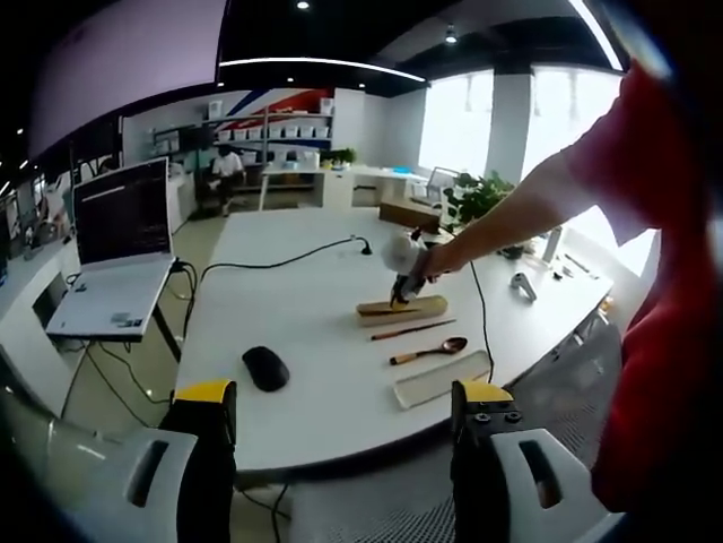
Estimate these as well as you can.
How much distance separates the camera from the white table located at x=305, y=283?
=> 0.651 metres
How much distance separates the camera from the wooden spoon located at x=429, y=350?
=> 0.466 metres
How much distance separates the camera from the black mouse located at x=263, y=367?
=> 0.363 metres
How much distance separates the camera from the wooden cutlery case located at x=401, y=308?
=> 0.557 metres
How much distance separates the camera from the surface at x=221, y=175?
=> 3.480 metres
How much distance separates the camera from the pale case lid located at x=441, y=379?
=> 0.404 metres
